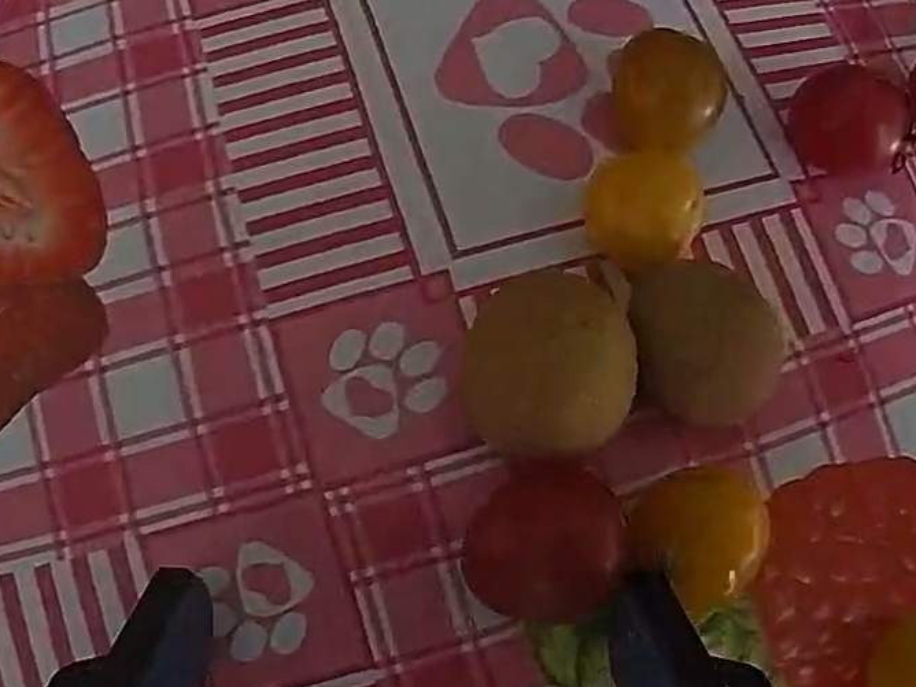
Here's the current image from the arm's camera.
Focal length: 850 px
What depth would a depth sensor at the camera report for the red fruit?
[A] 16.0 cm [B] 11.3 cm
B
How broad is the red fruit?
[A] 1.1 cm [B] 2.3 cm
B
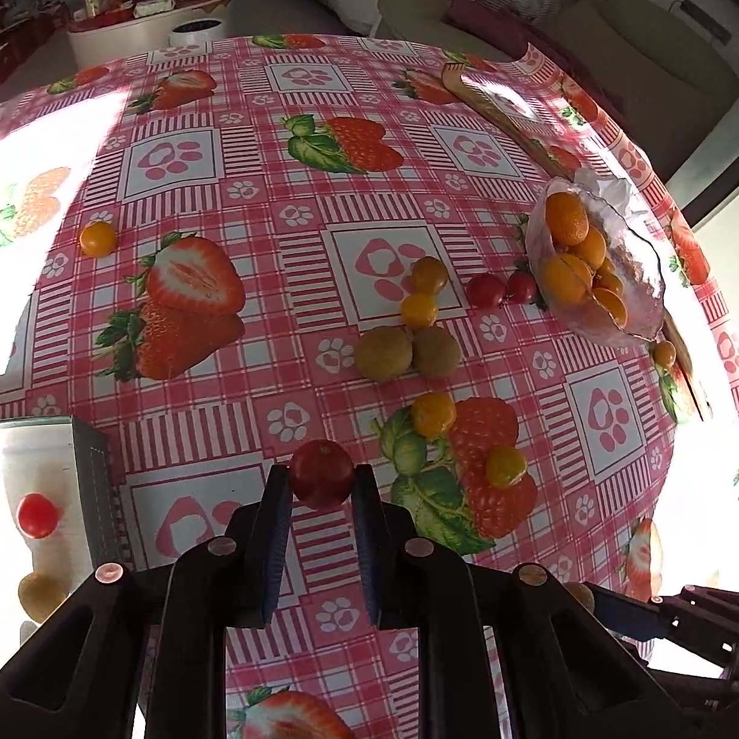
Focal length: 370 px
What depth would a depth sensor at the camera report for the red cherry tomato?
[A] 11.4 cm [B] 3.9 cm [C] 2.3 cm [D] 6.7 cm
A
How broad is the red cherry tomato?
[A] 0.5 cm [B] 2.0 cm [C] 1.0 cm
B
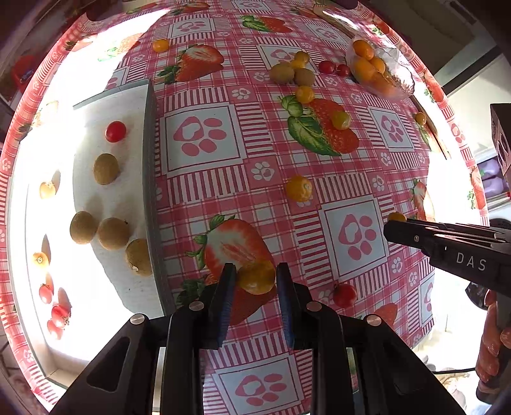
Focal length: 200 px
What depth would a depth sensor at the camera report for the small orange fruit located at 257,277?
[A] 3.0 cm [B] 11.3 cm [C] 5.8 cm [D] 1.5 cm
B
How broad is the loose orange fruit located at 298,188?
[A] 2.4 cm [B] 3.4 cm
A
